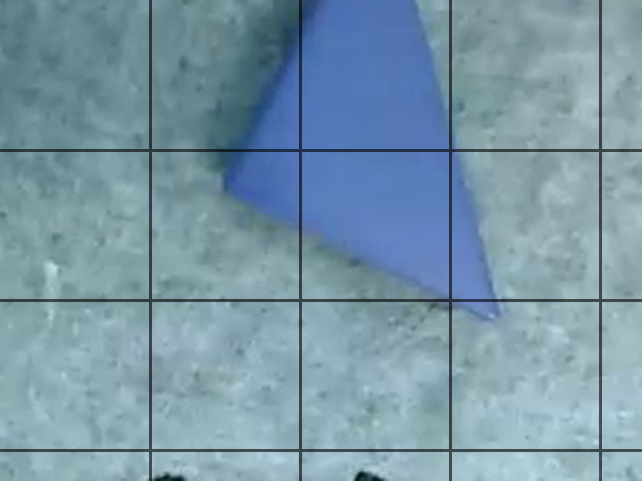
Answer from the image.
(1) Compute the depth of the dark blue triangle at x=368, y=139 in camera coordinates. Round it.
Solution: 16 centimetres.
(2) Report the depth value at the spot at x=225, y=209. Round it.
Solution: The spot at x=225, y=209 sits about 16 centimetres away.
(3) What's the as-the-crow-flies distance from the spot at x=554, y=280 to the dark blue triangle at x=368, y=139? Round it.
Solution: They're about 4 centimetres apart.
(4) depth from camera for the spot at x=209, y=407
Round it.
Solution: It's about 17 centimetres away.
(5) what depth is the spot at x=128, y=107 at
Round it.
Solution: Approximately 16 centimetres.
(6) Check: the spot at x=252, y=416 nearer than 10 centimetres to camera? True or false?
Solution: False.
